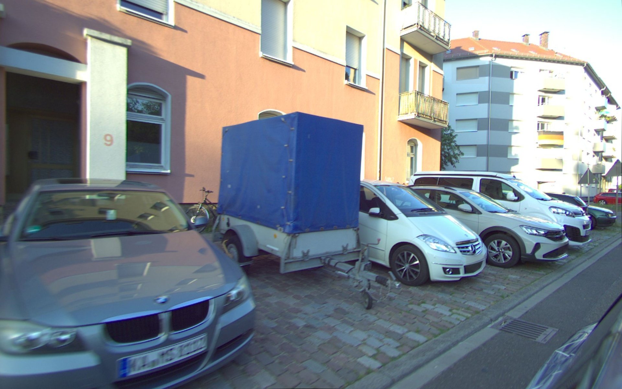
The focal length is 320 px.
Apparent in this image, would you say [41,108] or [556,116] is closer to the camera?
[41,108]

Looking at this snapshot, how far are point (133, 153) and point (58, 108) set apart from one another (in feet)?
8.23

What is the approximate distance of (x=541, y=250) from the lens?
19.4 feet

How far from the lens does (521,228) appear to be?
6.07 metres

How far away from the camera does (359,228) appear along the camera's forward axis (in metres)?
5.02

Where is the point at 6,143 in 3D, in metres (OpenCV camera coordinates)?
(-6.00, -0.91, 6.42)

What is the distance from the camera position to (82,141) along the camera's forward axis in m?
6.88

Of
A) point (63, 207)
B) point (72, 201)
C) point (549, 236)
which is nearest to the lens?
point (72, 201)

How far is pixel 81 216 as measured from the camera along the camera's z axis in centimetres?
448

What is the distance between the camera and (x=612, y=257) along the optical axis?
738 centimetres

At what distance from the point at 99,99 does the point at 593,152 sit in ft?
175

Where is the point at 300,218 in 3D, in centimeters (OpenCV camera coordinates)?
(-8, 35, 422)

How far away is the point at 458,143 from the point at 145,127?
29627 mm

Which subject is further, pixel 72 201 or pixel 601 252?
pixel 601 252

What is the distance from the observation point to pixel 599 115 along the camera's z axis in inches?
1646

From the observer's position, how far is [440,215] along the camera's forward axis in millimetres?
5345

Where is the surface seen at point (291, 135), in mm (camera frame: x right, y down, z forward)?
(-203, -698, 4193)

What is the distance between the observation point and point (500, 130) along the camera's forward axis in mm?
35003

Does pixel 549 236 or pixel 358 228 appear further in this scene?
pixel 549 236

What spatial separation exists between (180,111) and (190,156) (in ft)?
3.66

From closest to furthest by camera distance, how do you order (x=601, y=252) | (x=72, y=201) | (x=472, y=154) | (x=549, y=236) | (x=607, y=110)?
(x=72, y=201)
(x=549, y=236)
(x=601, y=252)
(x=472, y=154)
(x=607, y=110)

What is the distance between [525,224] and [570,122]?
41.4m

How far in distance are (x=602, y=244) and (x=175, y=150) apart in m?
12.0
